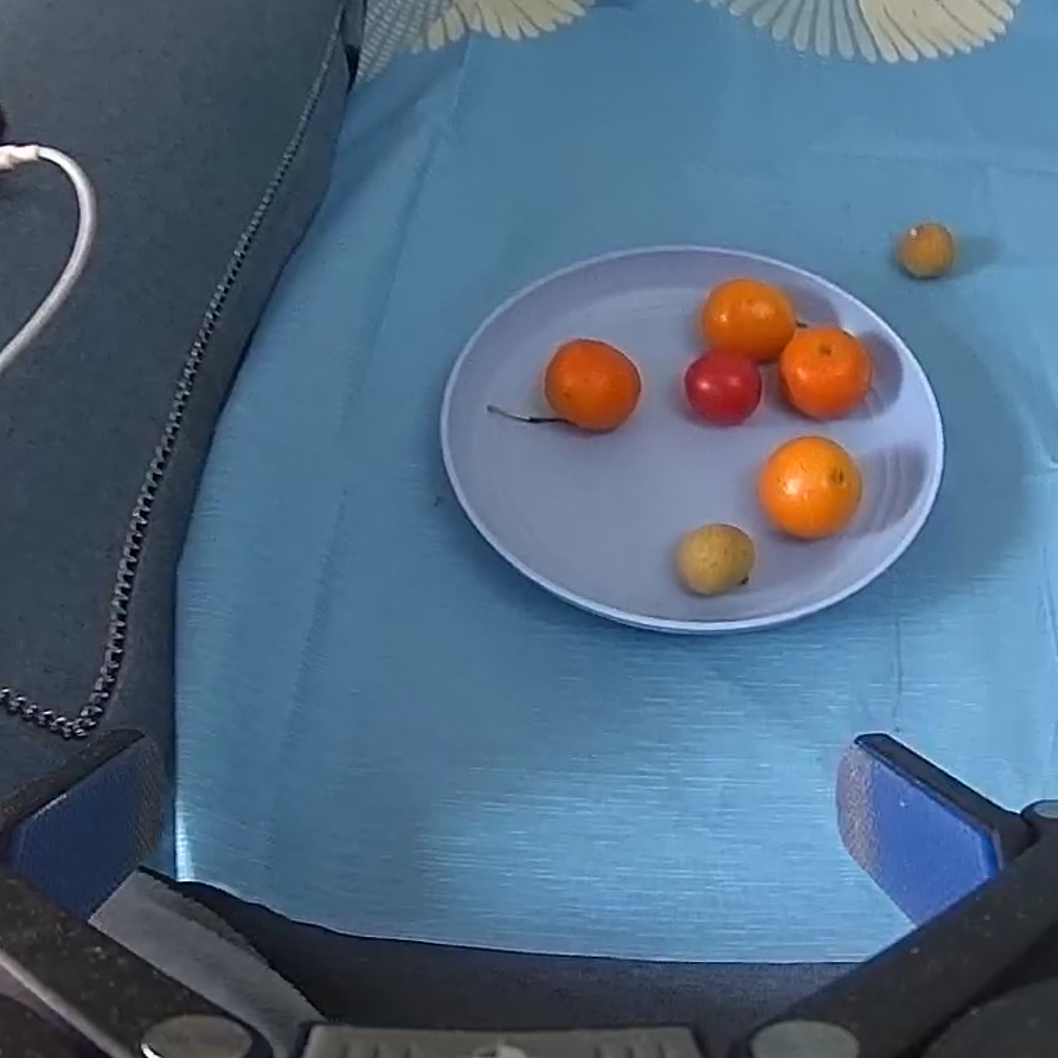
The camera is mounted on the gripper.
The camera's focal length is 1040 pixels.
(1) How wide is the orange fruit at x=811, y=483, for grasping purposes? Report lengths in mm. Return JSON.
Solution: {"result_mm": 36}
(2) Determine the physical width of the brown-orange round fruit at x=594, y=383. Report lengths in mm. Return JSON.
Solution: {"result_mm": 37}
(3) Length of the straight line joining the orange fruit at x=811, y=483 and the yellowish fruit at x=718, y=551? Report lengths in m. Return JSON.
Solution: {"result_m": 0.042}
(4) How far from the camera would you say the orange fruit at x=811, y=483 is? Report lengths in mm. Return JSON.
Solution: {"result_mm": 354}
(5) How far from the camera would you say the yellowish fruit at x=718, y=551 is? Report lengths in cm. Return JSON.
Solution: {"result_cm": 35.1}
